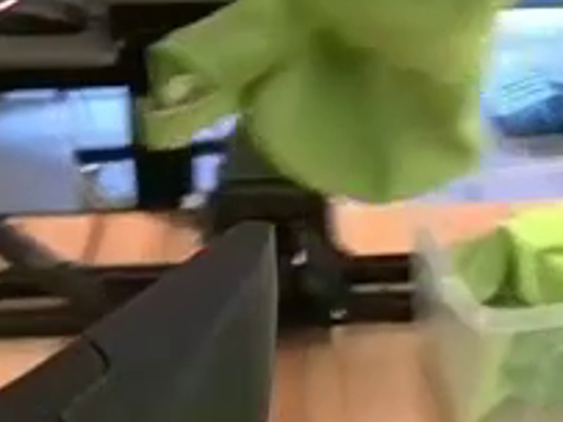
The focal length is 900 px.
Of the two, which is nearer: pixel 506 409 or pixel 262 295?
pixel 262 295

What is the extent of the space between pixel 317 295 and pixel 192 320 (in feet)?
2.300

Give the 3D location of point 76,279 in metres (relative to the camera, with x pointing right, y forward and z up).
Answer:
(-0.164, 0.759, -0.053)

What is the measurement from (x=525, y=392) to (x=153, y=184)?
2.084 ft

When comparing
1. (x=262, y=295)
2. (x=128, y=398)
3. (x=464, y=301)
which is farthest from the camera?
(x=464, y=301)

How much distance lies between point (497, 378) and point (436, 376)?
0.405ft

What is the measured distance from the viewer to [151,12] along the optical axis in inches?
43.32

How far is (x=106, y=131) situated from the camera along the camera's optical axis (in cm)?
297.0

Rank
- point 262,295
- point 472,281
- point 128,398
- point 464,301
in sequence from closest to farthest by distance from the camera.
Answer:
point 128,398 → point 262,295 → point 464,301 → point 472,281

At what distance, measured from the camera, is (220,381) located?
0.082m

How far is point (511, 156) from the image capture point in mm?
2775

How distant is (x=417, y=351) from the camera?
75.5 cm

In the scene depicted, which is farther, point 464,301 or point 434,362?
point 434,362

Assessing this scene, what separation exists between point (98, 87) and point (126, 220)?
0.306 meters

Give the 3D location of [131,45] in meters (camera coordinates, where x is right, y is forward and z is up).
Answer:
(-0.187, 1.142, 0.210)

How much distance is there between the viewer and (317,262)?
0.784 meters

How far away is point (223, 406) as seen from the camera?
0.084 m

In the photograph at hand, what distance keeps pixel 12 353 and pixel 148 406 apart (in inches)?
28.73

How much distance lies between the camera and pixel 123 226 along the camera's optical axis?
918 millimetres

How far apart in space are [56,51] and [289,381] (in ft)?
2.006

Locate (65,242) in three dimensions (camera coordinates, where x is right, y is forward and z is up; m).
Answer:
(-0.204, 0.891, -0.028)

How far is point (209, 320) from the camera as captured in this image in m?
0.080
